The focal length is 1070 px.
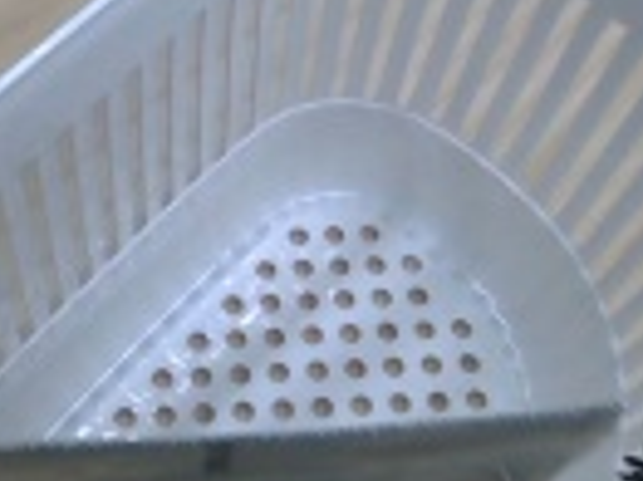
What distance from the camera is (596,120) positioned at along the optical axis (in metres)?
0.204

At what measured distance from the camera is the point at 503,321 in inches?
9.78

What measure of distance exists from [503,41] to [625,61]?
2.6 centimetres

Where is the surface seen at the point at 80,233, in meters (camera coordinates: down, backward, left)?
(-0.001, -0.192, 0.044)

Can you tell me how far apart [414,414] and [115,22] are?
0.117m

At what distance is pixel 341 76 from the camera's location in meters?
0.229

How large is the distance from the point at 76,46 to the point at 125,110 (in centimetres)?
2.4

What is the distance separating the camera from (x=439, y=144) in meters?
0.238

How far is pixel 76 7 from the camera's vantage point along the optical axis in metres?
0.283

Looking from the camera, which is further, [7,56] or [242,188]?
[7,56]

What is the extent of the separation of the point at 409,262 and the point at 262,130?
0.050 meters

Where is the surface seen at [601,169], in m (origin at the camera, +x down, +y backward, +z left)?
(-0.013, -0.208, -0.051)

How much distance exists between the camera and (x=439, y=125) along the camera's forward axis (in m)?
0.234

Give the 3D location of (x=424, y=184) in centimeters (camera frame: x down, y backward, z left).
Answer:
(-1.3, -24.8, -2.2)

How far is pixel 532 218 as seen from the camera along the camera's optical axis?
23.2 cm

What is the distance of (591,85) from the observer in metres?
0.200

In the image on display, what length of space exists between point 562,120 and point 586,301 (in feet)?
0.133

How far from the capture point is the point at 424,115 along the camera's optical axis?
0.233m
